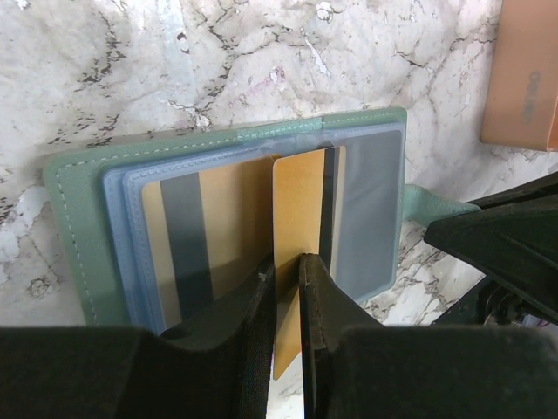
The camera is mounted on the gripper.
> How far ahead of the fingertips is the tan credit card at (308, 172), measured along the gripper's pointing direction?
2.4cm.
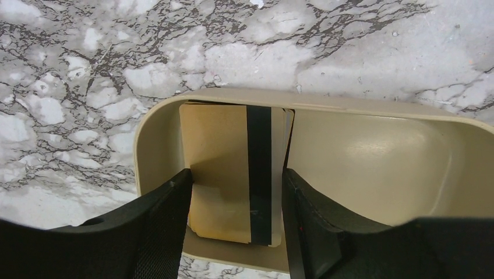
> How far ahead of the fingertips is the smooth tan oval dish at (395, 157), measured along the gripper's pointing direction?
1.1cm.
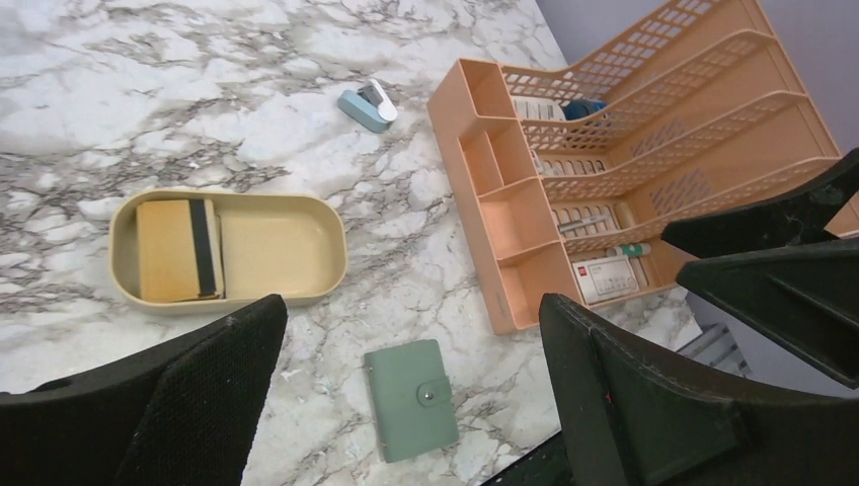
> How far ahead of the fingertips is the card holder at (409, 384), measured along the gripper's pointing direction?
9.5cm.
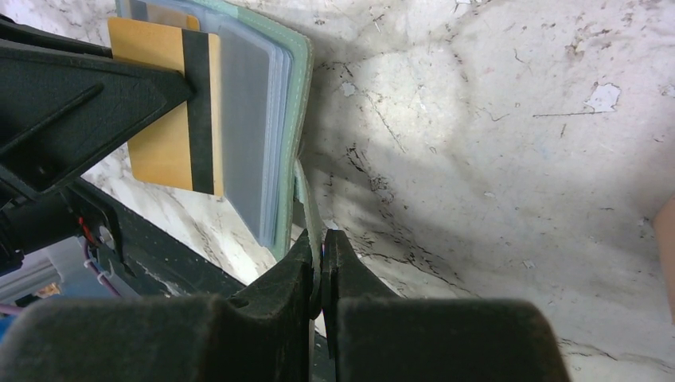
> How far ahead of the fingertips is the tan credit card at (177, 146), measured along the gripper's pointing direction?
4.9cm.
